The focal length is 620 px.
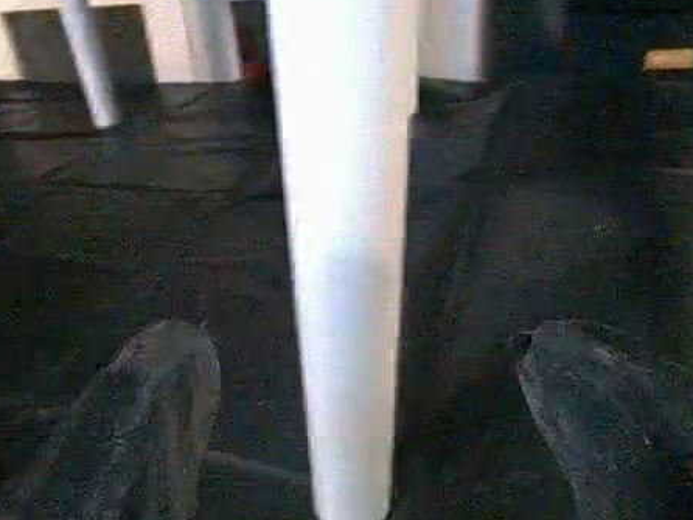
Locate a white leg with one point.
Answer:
(341, 211)

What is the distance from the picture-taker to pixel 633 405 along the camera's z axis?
73mm

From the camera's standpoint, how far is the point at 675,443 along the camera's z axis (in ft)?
0.216

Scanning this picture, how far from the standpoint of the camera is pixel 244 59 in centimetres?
73.0

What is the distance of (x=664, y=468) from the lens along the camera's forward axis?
0.066 metres

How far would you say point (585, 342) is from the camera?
0.283 feet

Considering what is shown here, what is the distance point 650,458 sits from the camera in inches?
2.68
